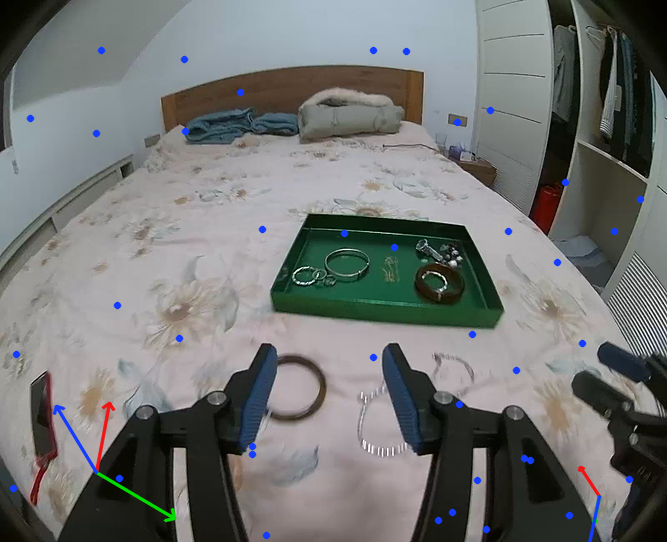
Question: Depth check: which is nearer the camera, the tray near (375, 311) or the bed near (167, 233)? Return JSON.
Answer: {"value": "tray"}

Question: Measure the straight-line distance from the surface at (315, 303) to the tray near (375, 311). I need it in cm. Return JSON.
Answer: {"value_cm": 7.2}

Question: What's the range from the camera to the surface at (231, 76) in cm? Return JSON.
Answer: {"value_cm": 121.8}

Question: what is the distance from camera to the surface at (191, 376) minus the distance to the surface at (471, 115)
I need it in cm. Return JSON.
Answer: {"value_cm": -119.7}

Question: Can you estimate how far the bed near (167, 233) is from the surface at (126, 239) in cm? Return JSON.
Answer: {"value_cm": 15.6}

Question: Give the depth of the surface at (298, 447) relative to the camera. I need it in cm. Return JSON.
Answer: {"value_cm": 19.4}

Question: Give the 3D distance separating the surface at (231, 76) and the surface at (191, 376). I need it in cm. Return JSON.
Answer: {"value_cm": 185.0}

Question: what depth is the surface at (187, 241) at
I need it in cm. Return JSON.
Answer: {"value_cm": 46.4}

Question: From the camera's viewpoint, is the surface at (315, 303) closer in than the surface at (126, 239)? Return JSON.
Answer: {"value": true}

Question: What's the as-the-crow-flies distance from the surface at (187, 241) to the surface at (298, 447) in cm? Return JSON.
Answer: {"value_cm": 44.3}

